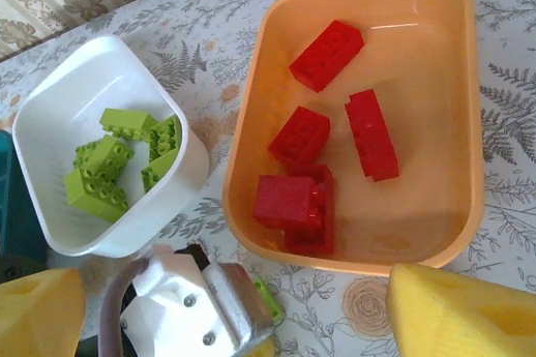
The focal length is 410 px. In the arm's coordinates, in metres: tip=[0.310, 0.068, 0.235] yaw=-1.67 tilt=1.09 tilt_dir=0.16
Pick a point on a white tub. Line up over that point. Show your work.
White tub: at (197, 165)
Spot straight below the gripper: (385, 356)
Error right in the image ~ -0.121 m
Error up in the image ~ 0.152 m
Image right, in the arm's axes = (cos(yaw), sin(yaw)) = (cos(-1.67), sin(-1.67)) = (-0.099, -0.995)
Image up, in the arm's axes = (-sin(yaw), cos(yaw)) = (0.995, -0.099)
Move = error right * image right + error up * image up = -0.121 * (-0.099, -0.995) + 0.152 * (0.995, -0.099) = (0.163, 0.105) m
Target = tip + move = (0.310, 0.068) + (0.163, 0.105) = (0.473, 0.173) m
Length of the move = sqrt(0.163**2 + 0.105**2) = 0.194 m
Lined up to begin with (within 0.02 m)? 0.194 >= 0.02, so no
